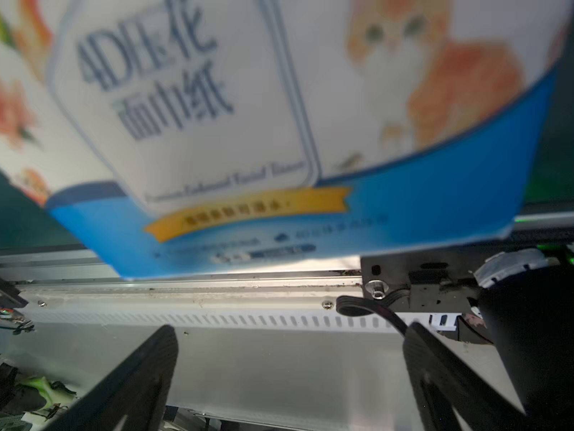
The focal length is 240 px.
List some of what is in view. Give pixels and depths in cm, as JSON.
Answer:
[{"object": "metal rail", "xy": [201, 298], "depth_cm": 23.5}]

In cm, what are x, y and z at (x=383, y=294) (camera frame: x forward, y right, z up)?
(18.2, 7.1, -5.4)

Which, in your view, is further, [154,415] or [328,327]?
[328,327]

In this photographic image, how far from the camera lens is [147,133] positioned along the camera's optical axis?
5.0cm

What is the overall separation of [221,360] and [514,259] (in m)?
0.338

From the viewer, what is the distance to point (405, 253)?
154 mm

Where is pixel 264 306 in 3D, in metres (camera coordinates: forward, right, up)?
(0.228, -0.021, -0.078)

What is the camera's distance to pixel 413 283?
167 millimetres

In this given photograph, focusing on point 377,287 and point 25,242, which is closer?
point 377,287

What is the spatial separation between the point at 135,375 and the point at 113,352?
16.24 inches

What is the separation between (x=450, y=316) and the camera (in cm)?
17.7

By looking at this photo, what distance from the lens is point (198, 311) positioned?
9.86 inches

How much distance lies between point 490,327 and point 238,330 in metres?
0.222

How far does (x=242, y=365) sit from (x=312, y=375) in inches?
3.73

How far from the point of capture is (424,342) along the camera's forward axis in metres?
0.083

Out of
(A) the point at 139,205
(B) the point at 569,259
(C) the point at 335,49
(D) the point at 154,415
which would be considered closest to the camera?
(C) the point at 335,49

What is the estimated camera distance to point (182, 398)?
51.8 centimetres

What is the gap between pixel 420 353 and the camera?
0.281 feet
